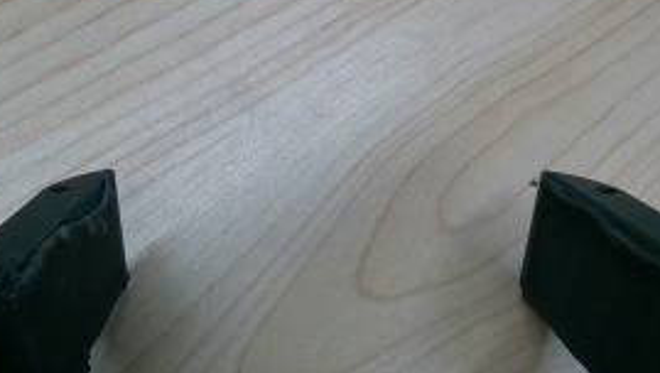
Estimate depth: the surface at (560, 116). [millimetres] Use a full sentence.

In this image, the depth of the surface at (560, 116) is roughly 123 millimetres.

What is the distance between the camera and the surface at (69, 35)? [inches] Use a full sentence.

The range from the camera to the surface at (69, 35) is 4.9 inches.

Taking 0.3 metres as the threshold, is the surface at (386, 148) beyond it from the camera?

no

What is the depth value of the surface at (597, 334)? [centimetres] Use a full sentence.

Seen from the camera, the surface at (597, 334) lies at a depth of 7.5 centimetres.

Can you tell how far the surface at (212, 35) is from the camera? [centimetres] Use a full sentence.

From the lens, the surface at (212, 35) is about 12.8 centimetres away.

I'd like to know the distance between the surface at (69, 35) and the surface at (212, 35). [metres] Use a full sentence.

The distance separating the surface at (69, 35) and the surface at (212, 35) is roughly 0.034 metres.

